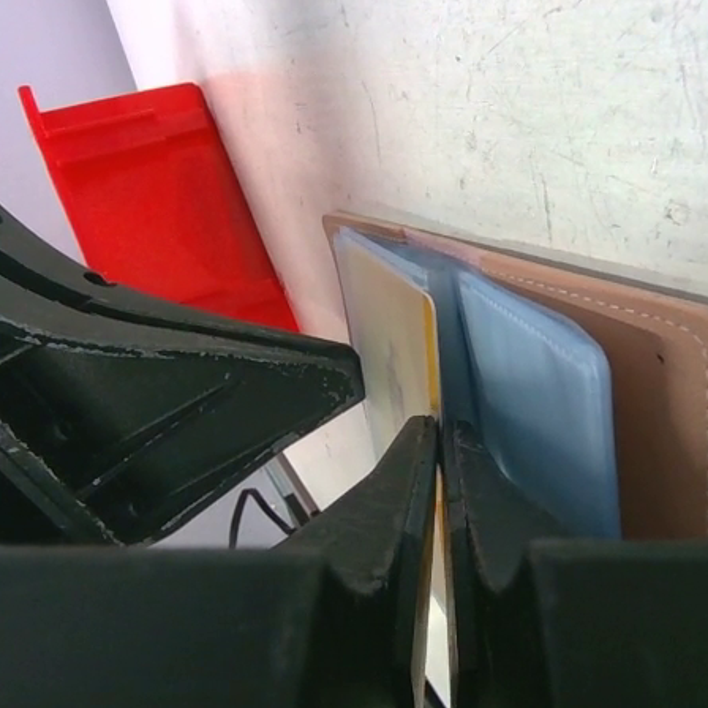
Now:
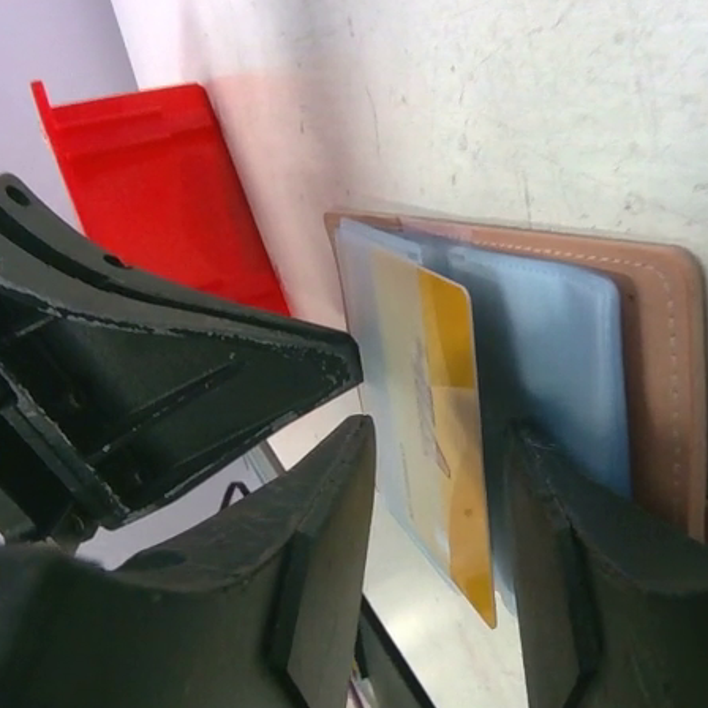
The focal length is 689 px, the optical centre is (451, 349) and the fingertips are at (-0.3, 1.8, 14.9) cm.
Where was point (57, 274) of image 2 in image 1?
[35, 297]
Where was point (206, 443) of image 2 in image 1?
[203, 469]
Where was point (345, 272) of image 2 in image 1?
[346, 283]
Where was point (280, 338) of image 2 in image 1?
[278, 355]
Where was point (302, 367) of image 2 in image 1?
[302, 384]
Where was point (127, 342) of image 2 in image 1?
[113, 367]
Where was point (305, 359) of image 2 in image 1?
[305, 376]
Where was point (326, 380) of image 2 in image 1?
[328, 397]
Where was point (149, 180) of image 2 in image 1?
[144, 186]
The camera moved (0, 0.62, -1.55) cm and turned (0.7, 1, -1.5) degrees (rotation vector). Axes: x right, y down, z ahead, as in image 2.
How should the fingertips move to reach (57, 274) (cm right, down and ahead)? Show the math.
Same point in image 1: (35, 297)
Lens distortion: small
Without the rotation = (35, 297) rotated by (-0.7, -1, 1.5) degrees = (20, 294)
Disparity in x = 20 − 57 = -37 px
Pixels from centre = 20 − 451 = -431 px
Depth = (focal length × move right − pixels from centre × move ahead) ÷ disparity = (689 × 0 − (-431) × (-1.55)) ÷ (-37) = (0 − 668.05) ÷ (-37) = -668.05 ÷ (-37) = 18.1 cm
Right of the camera ≈ -10.5 cm
Down from the camera ≈ -2.0 cm
Offset = (right, down, depth) − fingertips = (-10.5, -2.0, 18.1) − (-0.3, 1.8, 14.9) = (-10.2, -3.8, 3.2) cm
Would closing now pinch that exact spot? no
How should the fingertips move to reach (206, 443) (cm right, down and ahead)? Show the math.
Same point in image 1: (203, 469)
Lens distortion: small
Without the rotation = (203, 469) rotated by (-0.7, -1, 1.5) degrees = (186, 472)
Disparity in y = 472 − 443 = 29 px
Pixels from centre = 472 − 349 = 123 px
Depth = (focal length × move down − pixels from centre × move ahead) ÷ disparity = (689 × 0.62 − 123 × (-1.55)) ÷ 29 = (427.18 − (-190.65)) ÷ 29 = 617.83 ÷ 29 = 21.3 cm
Right of the camera = (x − centre x) × depth ÷ focal length = (206 − 451) × 21.3 ÷ 689 = -7.6 cm
Down from the camera = (y − centre y) × depth ÷ focal length = (443 − 349) × 21.3 ÷ 689 = 2.9 cm
Offset = (right, down, depth) − fingertips = (-7.6, 2.9, 21.3) − (-0.3, 1.8, 14.9) = (-7.3, 1.1, 6.4) cm
Would closing now pinch that exact spot? no
